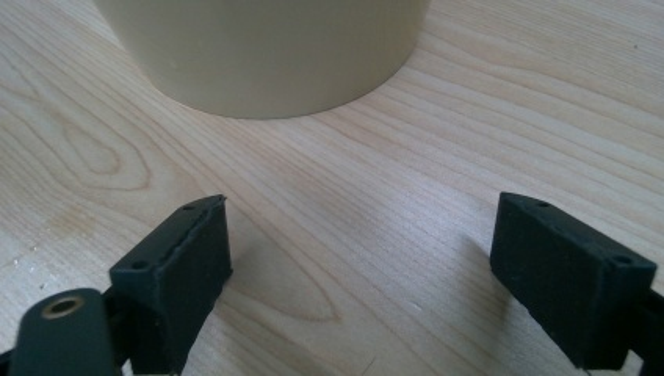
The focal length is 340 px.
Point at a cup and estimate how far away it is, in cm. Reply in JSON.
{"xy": [259, 58], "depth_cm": 10.2}
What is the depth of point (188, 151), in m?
0.121
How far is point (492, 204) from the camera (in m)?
0.111
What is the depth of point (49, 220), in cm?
10.9
